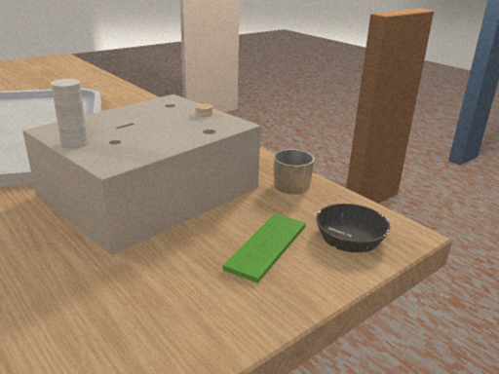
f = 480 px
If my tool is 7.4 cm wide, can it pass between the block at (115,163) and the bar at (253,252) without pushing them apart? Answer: no
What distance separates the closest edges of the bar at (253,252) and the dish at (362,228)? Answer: 1.2 cm
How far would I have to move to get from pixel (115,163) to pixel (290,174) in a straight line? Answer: 17.5 cm
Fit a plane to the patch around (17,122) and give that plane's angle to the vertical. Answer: 90°
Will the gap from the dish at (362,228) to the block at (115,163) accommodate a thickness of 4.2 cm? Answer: yes
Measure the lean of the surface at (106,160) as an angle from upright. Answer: 90°
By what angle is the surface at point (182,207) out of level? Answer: 90°
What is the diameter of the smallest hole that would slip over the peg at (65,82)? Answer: 2.2 cm
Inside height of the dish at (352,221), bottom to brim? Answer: 1.3 cm
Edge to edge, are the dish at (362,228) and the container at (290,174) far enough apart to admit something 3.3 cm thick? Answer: yes
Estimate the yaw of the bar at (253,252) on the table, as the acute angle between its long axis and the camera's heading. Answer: 28°
